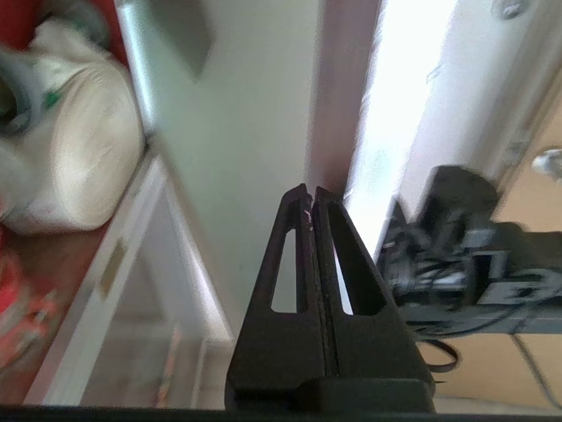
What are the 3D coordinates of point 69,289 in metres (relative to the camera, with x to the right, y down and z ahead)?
(-0.285, 0.105, 0.503)

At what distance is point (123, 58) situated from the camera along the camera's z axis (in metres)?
0.660

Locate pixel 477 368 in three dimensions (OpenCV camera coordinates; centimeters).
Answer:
(64.3, 51.8, 123.2)

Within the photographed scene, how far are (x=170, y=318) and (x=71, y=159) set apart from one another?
465 mm

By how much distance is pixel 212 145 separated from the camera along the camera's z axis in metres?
0.775

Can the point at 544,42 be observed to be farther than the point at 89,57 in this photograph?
Yes

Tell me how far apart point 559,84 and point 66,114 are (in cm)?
80.0

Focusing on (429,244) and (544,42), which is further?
(544,42)

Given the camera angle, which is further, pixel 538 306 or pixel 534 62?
pixel 534 62

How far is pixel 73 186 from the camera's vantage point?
0.520 meters

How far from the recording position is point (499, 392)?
1.327 meters

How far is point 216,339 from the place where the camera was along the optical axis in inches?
48.53

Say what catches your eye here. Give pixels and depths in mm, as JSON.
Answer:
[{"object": "door stand black equipment", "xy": [463, 245], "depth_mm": 310}, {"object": "white hose roll", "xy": [76, 152], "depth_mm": 523}, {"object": "fire hydrant cabinet", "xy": [132, 245], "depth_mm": 648}]

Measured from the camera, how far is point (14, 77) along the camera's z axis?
1.428 feet

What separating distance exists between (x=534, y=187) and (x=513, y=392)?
0.916 metres

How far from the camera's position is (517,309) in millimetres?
374

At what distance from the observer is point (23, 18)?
23.53 inches

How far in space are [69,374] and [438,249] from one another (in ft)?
1.456
